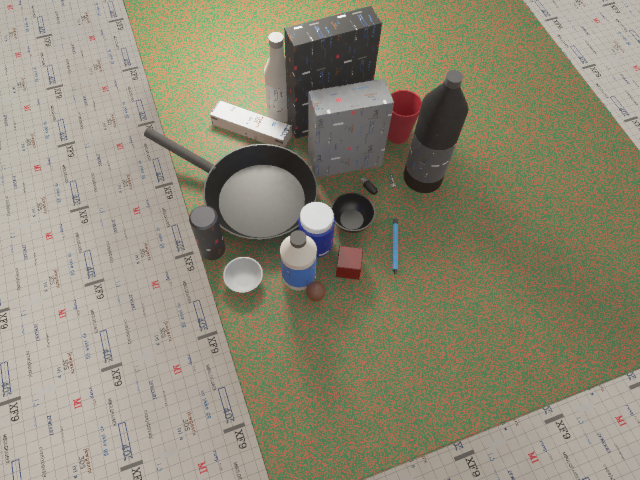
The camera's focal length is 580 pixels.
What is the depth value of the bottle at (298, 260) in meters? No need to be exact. 1.1 metres
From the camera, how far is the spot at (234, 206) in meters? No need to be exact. 1.2 metres
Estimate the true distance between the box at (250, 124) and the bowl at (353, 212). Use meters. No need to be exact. 0.3 metres
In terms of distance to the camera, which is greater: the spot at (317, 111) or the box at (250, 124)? The box at (250, 124)
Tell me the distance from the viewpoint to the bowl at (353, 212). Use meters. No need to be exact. 1.2 metres
